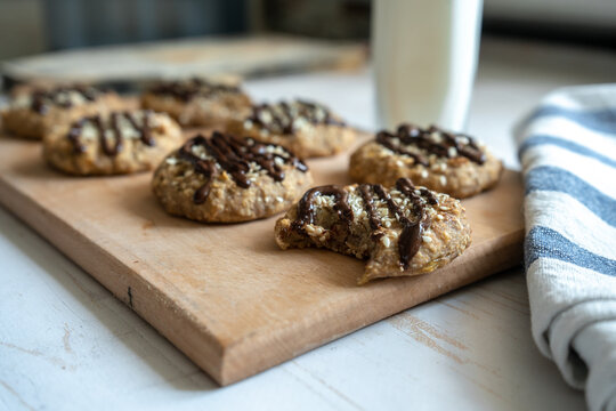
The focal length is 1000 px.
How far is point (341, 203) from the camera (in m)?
0.37
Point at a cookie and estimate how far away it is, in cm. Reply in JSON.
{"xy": [380, 226], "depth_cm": 35.3}
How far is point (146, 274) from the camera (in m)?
0.34
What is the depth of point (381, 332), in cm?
33.6
